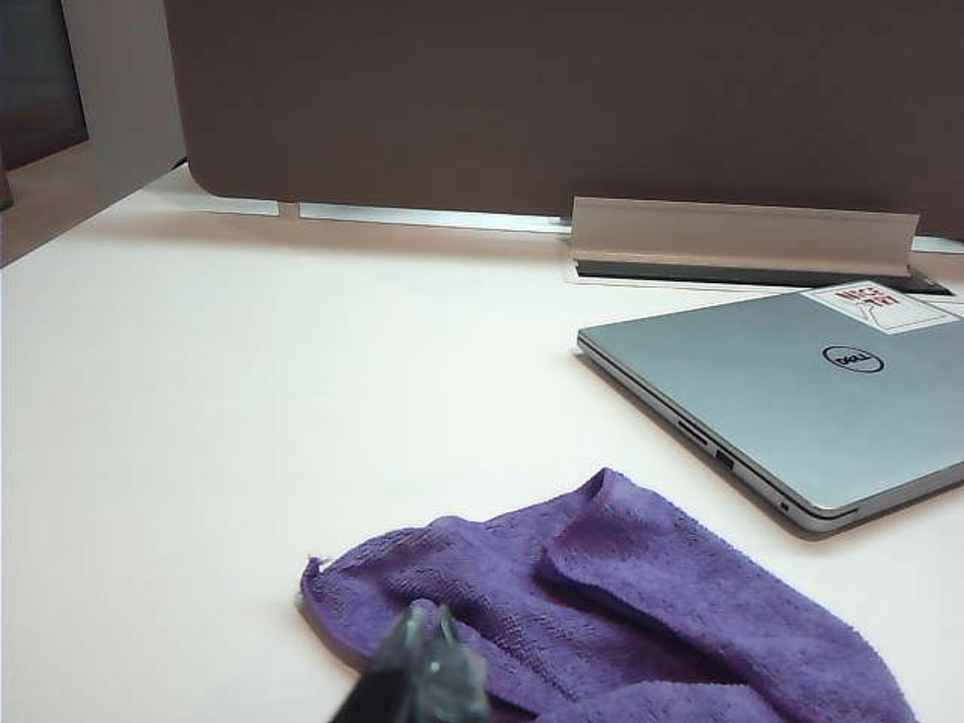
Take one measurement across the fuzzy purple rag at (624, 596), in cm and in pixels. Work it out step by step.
Physical size ≈ 21.6 cm
Endpoints: (305, 596), (805, 596)
Size in the image = 805 - 305 = 500 px
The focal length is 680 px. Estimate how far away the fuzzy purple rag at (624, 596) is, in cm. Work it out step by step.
Distance from the camera = focal length · physical size / size in the image = 680 · 21.6 / 500 = 29.4 cm
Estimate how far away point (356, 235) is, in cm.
74.4
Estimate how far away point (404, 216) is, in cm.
79.1
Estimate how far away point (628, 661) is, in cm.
27.1
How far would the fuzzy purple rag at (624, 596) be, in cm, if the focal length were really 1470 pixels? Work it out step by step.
Distance from the camera = focal length · physical size / size in the image = 1470 · 21.6 / 500 = 63.5 cm
